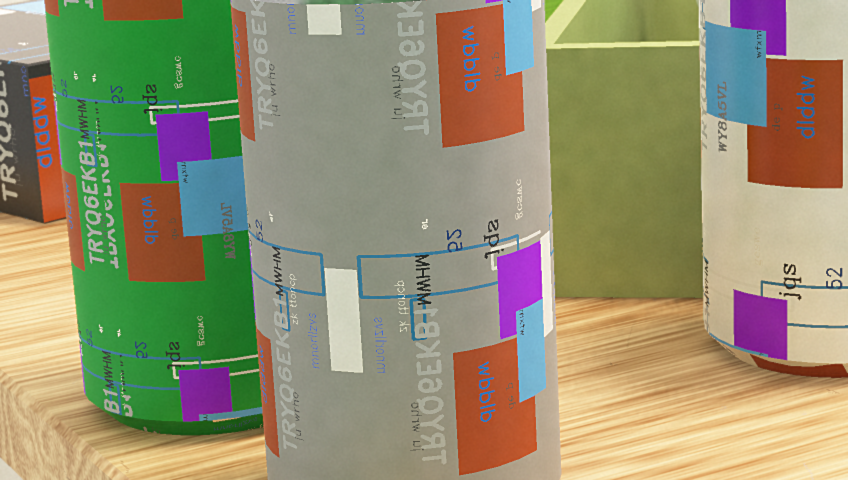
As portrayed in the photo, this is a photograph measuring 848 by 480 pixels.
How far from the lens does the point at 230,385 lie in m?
0.479

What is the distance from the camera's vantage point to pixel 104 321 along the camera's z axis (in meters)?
0.483

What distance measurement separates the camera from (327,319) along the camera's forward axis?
401 millimetres

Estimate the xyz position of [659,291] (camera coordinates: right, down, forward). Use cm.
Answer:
(7.0, 1.5, 57.8)

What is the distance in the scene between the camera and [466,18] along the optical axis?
38.6cm

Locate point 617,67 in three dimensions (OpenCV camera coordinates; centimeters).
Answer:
(5.6, -5.0, 56.2)

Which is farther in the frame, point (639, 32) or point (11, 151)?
point (639, 32)

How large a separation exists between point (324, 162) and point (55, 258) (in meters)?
0.288

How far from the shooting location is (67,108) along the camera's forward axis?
475 millimetres

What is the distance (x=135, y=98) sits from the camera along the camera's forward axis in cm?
46.1

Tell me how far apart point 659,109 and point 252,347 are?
152 millimetres

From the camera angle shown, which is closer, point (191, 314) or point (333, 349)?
point (333, 349)

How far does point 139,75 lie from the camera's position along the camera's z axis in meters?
0.459

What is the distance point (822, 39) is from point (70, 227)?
0.192 m

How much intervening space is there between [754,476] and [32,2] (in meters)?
0.494

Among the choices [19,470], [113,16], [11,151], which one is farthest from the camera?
[11,151]

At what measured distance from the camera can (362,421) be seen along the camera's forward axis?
405 mm

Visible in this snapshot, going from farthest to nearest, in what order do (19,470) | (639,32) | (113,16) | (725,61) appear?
(639,32) → (19,470) → (725,61) → (113,16)

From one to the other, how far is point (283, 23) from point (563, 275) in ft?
0.696

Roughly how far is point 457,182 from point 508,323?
3.4 cm

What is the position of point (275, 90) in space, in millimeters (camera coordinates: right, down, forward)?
(-30, -30, 395)

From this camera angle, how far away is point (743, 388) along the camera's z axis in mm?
501
